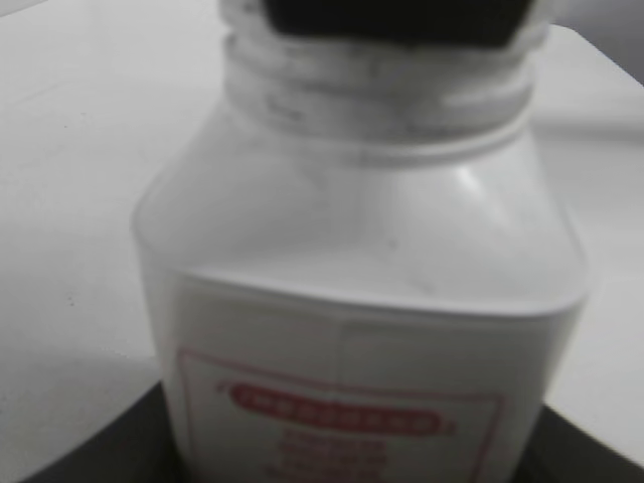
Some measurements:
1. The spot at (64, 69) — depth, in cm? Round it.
Depth: 35 centimetres.
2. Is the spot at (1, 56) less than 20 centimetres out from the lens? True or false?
false
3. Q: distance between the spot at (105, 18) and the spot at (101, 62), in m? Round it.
Close to 0.14 metres.
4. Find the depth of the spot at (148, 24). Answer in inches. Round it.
18 inches or so.
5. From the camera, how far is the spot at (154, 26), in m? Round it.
Depth: 0.45 metres.
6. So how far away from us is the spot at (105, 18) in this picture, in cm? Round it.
Somewhere near 47 centimetres.
